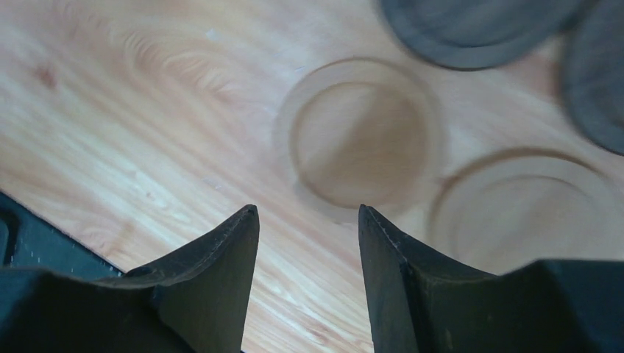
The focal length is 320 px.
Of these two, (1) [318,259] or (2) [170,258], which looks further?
(1) [318,259]

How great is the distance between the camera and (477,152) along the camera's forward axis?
0.16 metres

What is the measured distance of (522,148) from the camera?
155mm

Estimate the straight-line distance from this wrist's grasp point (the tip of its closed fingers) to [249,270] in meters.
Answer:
0.03

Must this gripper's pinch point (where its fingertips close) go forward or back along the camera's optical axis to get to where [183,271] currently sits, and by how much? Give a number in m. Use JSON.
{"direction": "back", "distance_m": 0.075}

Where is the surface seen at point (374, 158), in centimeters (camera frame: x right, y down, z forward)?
(3.6, -0.9, 17.3)

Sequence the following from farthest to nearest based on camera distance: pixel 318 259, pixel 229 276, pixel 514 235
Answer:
pixel 318 259
pixel 514 235
pixel 229 276

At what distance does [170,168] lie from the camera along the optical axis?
0.683 feet

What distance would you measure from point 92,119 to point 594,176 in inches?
11.50

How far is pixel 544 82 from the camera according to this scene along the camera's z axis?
144mm

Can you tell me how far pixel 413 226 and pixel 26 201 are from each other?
11.60 inches

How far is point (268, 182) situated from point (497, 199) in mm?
128

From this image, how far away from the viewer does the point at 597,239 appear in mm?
161

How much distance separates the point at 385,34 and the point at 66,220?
269 mm

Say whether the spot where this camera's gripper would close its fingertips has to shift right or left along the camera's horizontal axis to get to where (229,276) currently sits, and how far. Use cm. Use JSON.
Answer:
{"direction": "left", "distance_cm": 1.9}

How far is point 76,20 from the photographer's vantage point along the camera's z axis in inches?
7.41

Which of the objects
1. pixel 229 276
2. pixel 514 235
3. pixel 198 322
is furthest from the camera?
pixel 514 235

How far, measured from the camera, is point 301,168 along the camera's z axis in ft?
0.61

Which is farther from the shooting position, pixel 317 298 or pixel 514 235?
pixel 317 298

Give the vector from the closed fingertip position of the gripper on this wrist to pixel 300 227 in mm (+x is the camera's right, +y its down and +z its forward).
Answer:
(1, 15, 51)

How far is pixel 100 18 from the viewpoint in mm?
184

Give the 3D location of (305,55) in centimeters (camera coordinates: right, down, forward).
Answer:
(-0.2, -6.2, 16.5)

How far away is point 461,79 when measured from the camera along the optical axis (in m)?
0.15

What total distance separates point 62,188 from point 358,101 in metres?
0.23

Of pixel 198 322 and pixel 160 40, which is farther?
pixel 160 40

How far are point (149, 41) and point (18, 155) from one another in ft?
0.49

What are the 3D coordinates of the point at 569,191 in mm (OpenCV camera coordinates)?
(131, 8, 157)
